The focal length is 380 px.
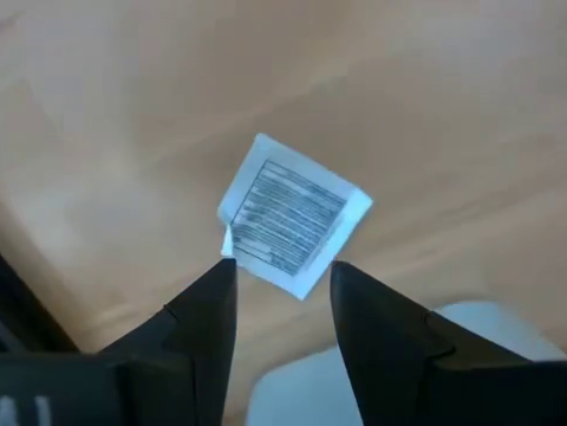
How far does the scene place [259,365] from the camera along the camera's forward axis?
0.571 feet

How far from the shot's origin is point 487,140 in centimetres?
14.0

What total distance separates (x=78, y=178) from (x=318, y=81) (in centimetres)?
9.3

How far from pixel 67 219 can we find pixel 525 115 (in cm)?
17.1

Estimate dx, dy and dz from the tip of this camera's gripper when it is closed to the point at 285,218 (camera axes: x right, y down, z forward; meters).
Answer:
(-0.001, -0.018, 0.036)

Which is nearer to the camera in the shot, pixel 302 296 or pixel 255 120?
pixel 255 120

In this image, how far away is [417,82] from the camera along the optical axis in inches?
5.17

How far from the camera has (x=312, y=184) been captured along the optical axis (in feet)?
0.465

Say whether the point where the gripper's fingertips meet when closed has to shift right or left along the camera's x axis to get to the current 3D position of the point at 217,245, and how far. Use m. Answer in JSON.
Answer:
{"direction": "left", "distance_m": 0.028}

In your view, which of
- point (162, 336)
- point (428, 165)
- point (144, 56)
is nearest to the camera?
point (162, 336)

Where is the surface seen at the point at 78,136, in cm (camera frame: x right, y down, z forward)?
(-7.3, -2.7, 13.1)

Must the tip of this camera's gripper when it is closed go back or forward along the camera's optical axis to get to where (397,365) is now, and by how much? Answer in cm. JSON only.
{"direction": "back", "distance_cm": 3.9}

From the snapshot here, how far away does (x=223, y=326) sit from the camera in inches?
3.10

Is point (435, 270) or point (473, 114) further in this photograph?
point (435, 270)

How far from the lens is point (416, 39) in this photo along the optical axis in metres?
0.126

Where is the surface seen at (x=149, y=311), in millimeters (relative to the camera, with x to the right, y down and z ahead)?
(-58, 42, 160)

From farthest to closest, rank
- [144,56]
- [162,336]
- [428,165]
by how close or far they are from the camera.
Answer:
[428,165] > [144,56] > [162,336]

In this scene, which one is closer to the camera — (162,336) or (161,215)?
(162,336)

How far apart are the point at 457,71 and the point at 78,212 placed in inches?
5.69

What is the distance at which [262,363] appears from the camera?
0.174m

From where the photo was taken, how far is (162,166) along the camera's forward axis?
137mm

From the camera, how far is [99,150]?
0.133 metres

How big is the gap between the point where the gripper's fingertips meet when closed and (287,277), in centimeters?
4.7

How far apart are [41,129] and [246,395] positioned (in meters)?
0.145

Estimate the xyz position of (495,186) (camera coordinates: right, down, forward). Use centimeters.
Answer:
(7.8, -1.0, 14.7)

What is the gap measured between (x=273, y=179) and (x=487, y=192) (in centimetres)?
8.0
